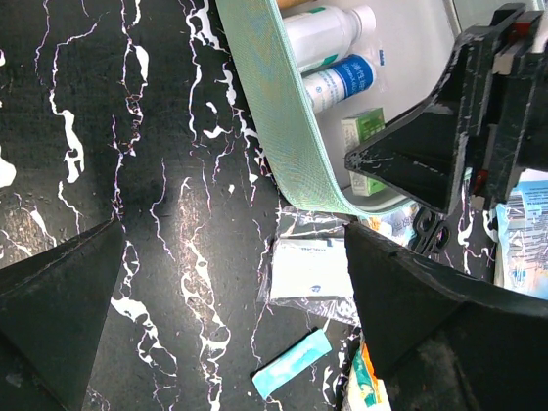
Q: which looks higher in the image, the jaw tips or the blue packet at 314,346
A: the jaw tips
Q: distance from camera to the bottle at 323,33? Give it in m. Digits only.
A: 0.288
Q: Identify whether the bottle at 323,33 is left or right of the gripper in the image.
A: right
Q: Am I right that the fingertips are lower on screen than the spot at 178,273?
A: no
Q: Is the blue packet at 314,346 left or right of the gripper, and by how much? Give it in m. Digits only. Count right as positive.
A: +0.072
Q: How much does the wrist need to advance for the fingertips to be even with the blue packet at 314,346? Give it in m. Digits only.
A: 0.025
